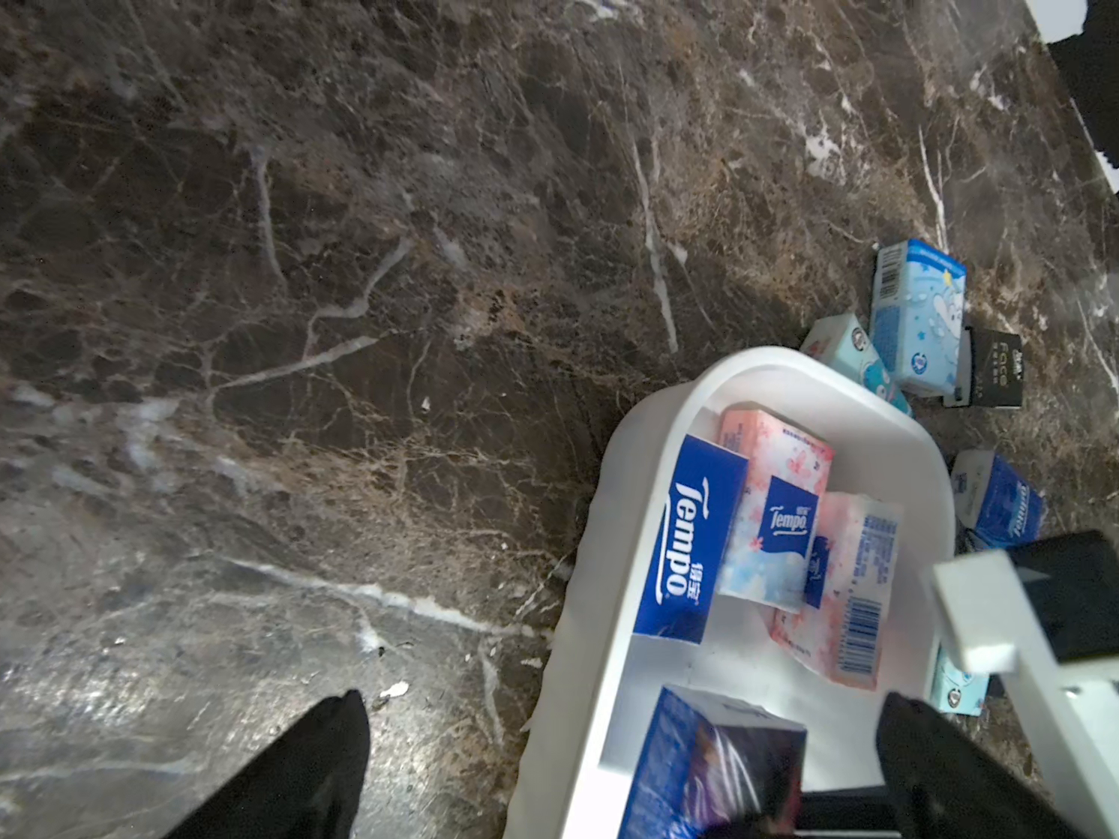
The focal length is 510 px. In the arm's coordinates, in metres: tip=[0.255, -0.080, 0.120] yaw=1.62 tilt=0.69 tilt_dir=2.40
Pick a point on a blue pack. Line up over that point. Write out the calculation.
Blue pack: pixel (686, 537)
Spot straight below the gripper: (486, 581)
Error right in the picture ≈ 0.064 m
Error up in the picture ≈ 0.015 m
Picture right, in the arm's axes = (cos(yaw), sin(yaw)) = (cos(1.62), sin(1.62)) = (-0.049, 0.999)
Picture up, in the arm's axes = (-sin(yaw), cos(yaw)) = (-0.999, -0.049)
Move = error right * picture right + error up * picture up = 0.064 * (-0.049, 0.999) + 0.015 * (-0.999, -0.049) = (-0.018, 0.063) m
Goal = tip + move = (0.255, -0.080) + (-0.018, 0.063) = (0.237, -0.017) m
Distance to move = sqrt((-0.018)^2 + 0.063^2) = 0.066 m
Lined up before the move (within 0.02 m)? 0.066 >= 0.02, so no
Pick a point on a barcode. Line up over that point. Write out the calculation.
Barcode: pixel (859, 638)
Spot straight below the gripper: (486, 581)
Error right in the picture ≈ 0.139 m
Error up in the picture ≈ -0.029 m
Picture right, in the arm's axes = (cos(yaw), sin(yaw)) = (cos(1.62), sin(1.62)) = (-0.049, 0.999)
Picture up, in the arm's axes = (-sin(yaw), cos(yaw)) = (-0.999, -0.049)
Move = error right * picture right + error up * picture up = 0.139 * (-0.049, 0.999) + (-0.029) * (-0.999, -0.049) = (0.022, 0.140) m
Goal = tip + move = (0.255, -0.080) + (0.022, 0.140) = (0.277, 0.060) m
Distance to move = sqrt(0.022^2 + 0.140^2) = 0.142 m
Lined up before the move (within 0.02 m)? 0.142 >= 0.02, so no
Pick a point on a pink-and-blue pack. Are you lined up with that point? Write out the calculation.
Pink-and-blue pack: pixel (778, 515)
Spot straight below the gripper: (486, 581)
Error right in the picture ≈ 0.111 m
Error up in the picture ≈ 0.019 m
Picture right, in the arm's axes = (cos(yaw), sin(yaw)) = (cos(1.62), sin(1.62)) = (-0.049, 0.999)
Picture up, in the arm's axes = (-sin(yaw), cos(yaw)) = (-0.999, -0.049)
Move = error right * picture right + error up * picture up = 0.111 * (-0.049, 0.999) + 0.019 * (-0.999, -0.049) = (-0.024, 0.110) m
Goal = tip + move = (0.255, -0.080) + (-0.024, 0.110) = (0.231, 0.030) m
Distance to move = sqrt((-0.024)^2 + 0.110^2) = 0.113 m
Lined up (within 0.02 m)? 0.113 >= 0.02, so no
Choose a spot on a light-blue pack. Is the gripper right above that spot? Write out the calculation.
Light-blue pack: pixel (918, 313)
Spot straight below the gripper: (486, 581)
Error right in the picture ≈ 0.223 m
Error up in the picture ≈ 0.112 m
Picture right, in the arm's axes = (cos(yaw), sin(yaw)) = (cos(1.62), sin(1.62)) = (-0.049, 0.999)
Picture up, in the arm's axes = (-sin(yaw), cos(yaw)) = (-0.999, -0.049)
Move = error right * picture right + error up * picture up = 0.223 * (-0.049, 0.999) + 0.112 * (-0.999, -0.049) = (-0.123, 0.217) m
Goal = tip + move = (0.255, -0.080) + (-0.123, 0.217) = (0.132, 0.137) m
Distance to move = sqrt((-0.123)^2 + 0.217^2) = 0.249 m
Lined up (within 0.02 m)? 0.249 >= 0.02, so no
